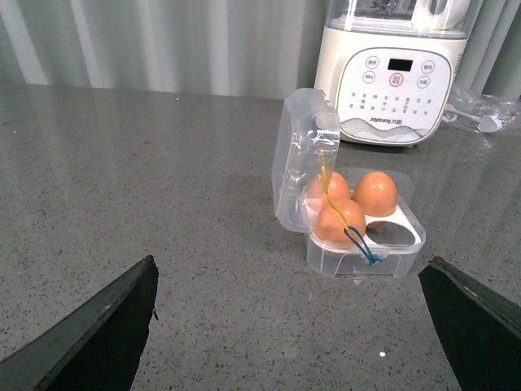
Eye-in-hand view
Q1. how far ahead of the gripper tips is the egg @ x=328, y=228 along its axis
(Unit: cm) Digits only.
A1. 13.8

Q2. how far ahead of the gripper tips is the white appliance along its axis
(Unit: cm) Digits only.
A2. 39.7

Q3. What vertical jog, in the gripper frame, puts the fingertips in line with the white appliance in cm?
A3. up: 2.4

Q4. Which way should I jog the tool to line it up with the white appliance, left or right?
A4. right

Q5. Looking at the image, how far left or right of the fingertips is the egg @ x=328, y=228 in cm?
A5. right: 4.6

